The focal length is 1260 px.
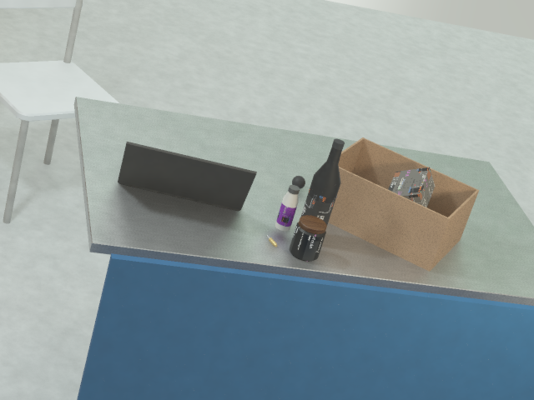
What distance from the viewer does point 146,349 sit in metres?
2.896

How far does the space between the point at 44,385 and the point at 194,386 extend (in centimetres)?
106.5

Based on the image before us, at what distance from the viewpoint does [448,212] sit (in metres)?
3.658

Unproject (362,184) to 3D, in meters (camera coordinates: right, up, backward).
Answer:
(0.264, 0.043, -3.470)

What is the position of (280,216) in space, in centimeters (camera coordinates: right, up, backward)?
(3.8, -4.4, -343.2)

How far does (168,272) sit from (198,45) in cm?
407.8

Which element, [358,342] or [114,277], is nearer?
[114,277]

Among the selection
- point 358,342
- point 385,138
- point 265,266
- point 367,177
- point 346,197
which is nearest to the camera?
point 358,342

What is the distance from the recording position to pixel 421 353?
10.004 feet

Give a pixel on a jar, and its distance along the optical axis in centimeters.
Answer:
(308,238), 329.2 centimeters

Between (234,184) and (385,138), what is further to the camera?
(385,138)

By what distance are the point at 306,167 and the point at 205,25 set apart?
3357mm

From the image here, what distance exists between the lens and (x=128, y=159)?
10.886 ft

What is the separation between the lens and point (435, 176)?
3.642 metres

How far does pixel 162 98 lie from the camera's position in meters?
6.019

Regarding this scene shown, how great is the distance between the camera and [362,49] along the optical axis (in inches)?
290.08

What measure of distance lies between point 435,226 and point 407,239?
3.78 inches

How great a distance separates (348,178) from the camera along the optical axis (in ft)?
11.432
